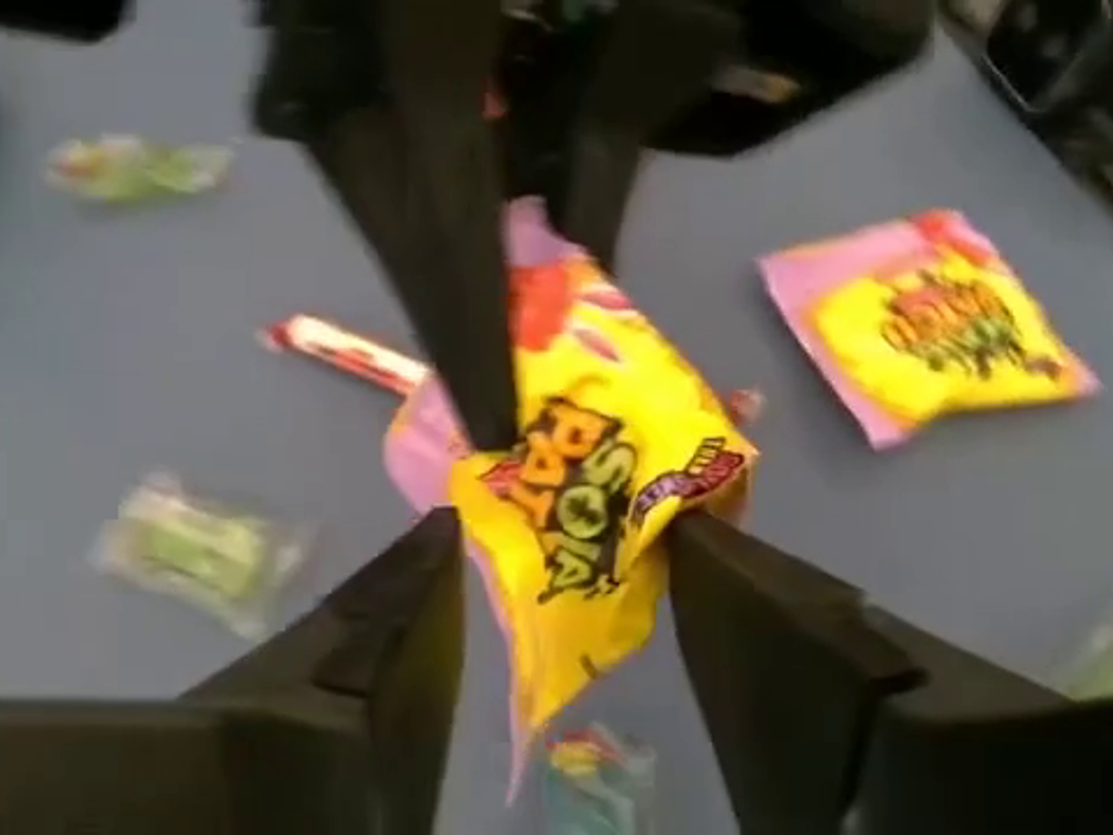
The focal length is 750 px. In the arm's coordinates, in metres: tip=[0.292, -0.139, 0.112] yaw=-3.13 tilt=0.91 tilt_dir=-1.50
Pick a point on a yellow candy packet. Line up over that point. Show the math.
Yellow candy packet: at (587, 502)
Spot straight below the gripper: (564, 591)
Offset right in the picture: about 0.004 m
Offset up in the picture: about 0.012 m
Picture right, in the arm's axes = (cos(yaw), sin(yaw)) = (cos(-3.13), sin(-3.13)) = (-1.000, -0.012)
Picture up, in the arm's axes = (-sin(yaw), cos(yaw)) = (0.012, -1.000)
Move = offset right * picture right + offset up * picture up = 0.004 * (-1.000, -0.012) + 0.012 * (0.012, -1.000) = (-0.004, -0.012) m
Target = tip + move = (0.292, -0.139) + (-0.004, -0.012) = (0.288, -0.151) m
Length of the move = sqrt((-0.004)^2 + (-0.012)^2) = 0.013 m
Lined up already (within 0.02 m)? 0.013 < 0.02, so yes
